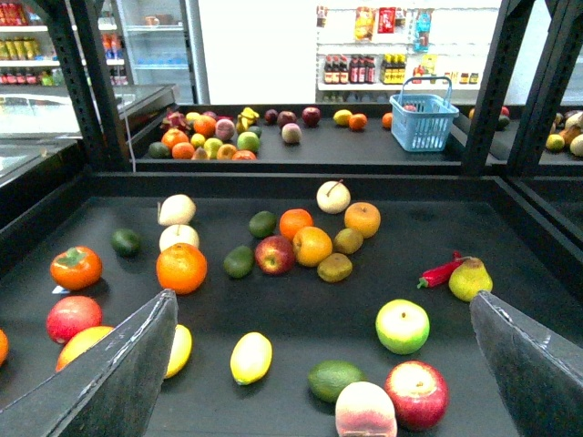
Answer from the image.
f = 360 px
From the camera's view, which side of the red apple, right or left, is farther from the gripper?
right
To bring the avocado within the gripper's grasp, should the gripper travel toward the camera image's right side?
yes
